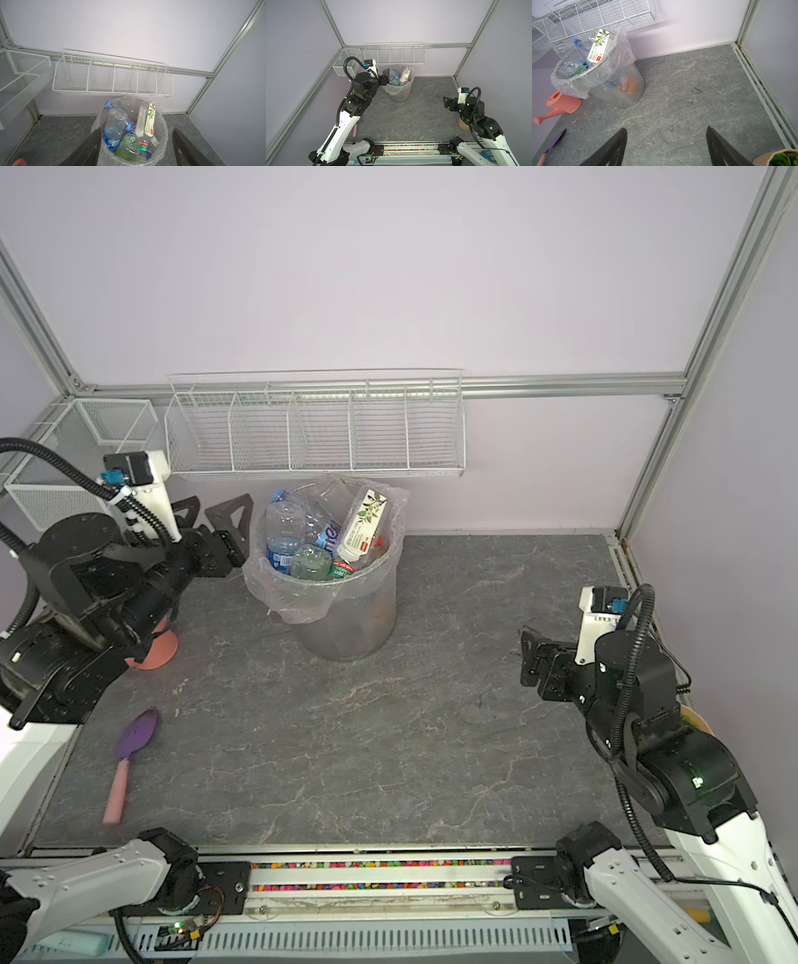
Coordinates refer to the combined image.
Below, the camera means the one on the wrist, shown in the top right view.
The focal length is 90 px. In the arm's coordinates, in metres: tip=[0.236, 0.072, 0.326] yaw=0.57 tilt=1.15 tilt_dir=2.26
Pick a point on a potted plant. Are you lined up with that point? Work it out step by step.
Potted plant: at (776, 158)
Spot straight below the gripper: (688, 150)
Error right in the picture ≈ 0.192 m
Error up in the picture ≈ -0.022 m
Picture right, in the arm's axes = (cos(yaw), sin(yaw)) = (cos(0.57), sin(0.57)) = (0.842, 0.540)
Picture up, in the arm's axes = (-sin(yaw), cos(yaw)) = (-0.540, 0.842)
Move = error right × picture right + error up × picture up = 0.192 × (0.842, 0.540) + (-0.022) × (-0.540, 0.842) = (0.174, 0.085) m
Target = tip + move = (0.236, 0.072) + (0.174, 0.085) = (0.410, 0.157) m
Distance to move = √(0.174² + 0.085²) = 0.194 m
Lined up (within 0.02 m)? 0.194 ≥ 0.02, so no
